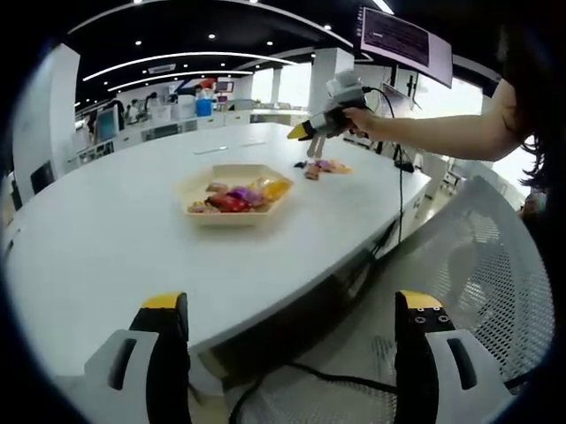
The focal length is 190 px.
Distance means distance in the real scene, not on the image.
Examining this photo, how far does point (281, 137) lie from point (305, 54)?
5652 mm

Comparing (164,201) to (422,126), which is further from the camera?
(164,201)

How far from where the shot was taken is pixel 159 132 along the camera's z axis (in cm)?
244.8

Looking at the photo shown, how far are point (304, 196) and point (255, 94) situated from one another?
7.662 m

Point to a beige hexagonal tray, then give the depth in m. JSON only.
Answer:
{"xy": [234, 220], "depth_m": 0.251}

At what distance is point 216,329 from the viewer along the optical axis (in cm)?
13.8

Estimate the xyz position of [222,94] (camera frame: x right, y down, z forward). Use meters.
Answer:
(-1.980, -3.479, 4.377)

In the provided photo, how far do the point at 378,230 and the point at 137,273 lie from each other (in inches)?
14.50

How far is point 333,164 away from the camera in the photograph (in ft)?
1.697

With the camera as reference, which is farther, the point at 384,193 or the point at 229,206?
the point at 384,193

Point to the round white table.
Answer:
[97,230]

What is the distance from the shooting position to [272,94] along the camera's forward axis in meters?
5.917

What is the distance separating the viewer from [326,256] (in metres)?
0.232

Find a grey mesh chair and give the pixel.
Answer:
(481, 265)

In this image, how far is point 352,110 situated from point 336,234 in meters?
0.231

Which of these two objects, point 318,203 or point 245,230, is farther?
point 318,203

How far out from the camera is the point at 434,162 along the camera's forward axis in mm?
2110

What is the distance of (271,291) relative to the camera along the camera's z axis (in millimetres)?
183

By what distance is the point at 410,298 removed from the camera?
0.082 m

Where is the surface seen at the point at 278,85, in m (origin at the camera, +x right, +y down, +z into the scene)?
(-0.448, -4.707, 5.632)
